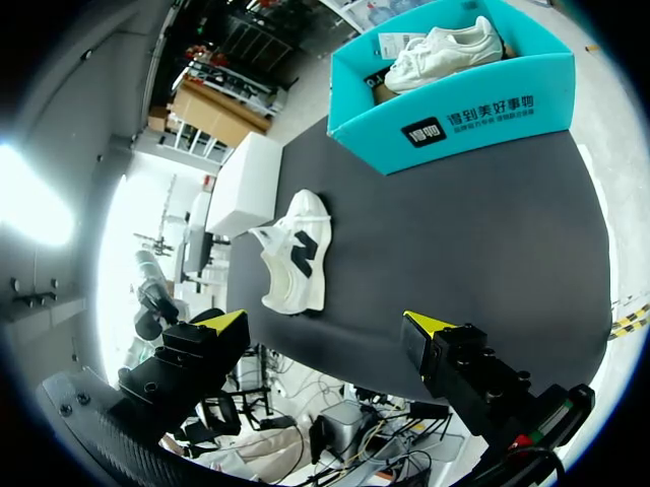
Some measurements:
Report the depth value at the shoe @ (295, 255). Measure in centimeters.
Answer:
About 43.3 centimetres
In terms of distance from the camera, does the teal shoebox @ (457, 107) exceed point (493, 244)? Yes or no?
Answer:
No
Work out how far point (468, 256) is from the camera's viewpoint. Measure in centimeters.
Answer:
About 26.3 centimetres
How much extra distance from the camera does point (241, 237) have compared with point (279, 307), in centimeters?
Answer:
About 46.0 centimetres
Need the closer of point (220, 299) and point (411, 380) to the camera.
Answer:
Point (411, 380)
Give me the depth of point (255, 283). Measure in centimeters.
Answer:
About 69.9 centimetres
